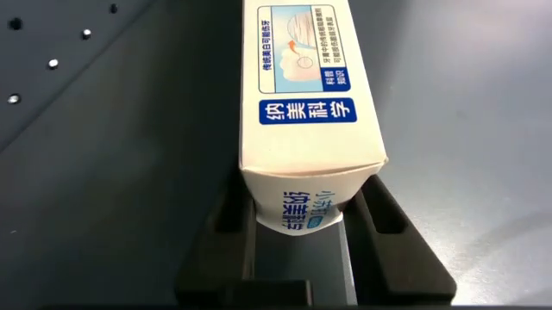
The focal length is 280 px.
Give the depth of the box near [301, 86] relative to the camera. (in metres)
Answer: about 0.086 metres
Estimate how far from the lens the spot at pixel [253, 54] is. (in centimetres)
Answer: about 9.3 centimetres
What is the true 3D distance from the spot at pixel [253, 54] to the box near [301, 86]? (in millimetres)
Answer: about 21 millimetres
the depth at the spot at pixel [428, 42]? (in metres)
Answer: about 0.187 metres
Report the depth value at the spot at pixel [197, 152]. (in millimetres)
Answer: about 151 millimetres
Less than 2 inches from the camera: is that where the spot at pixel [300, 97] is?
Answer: no
